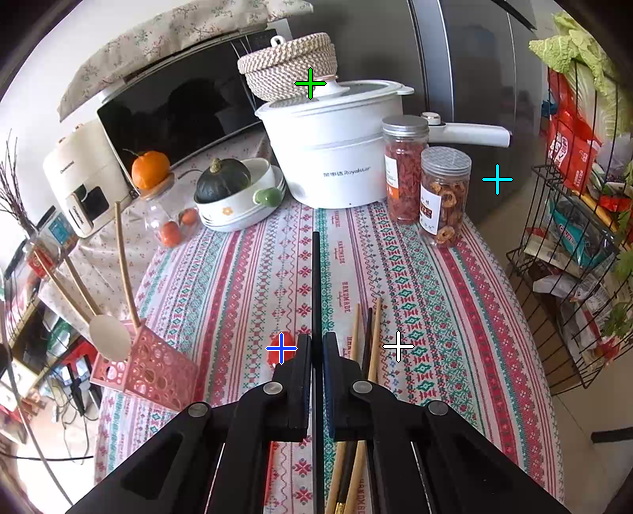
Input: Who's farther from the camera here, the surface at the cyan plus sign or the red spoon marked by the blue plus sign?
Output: The surface at the cyan plus sign
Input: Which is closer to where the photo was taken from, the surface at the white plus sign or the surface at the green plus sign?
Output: The surface at the white plus sign
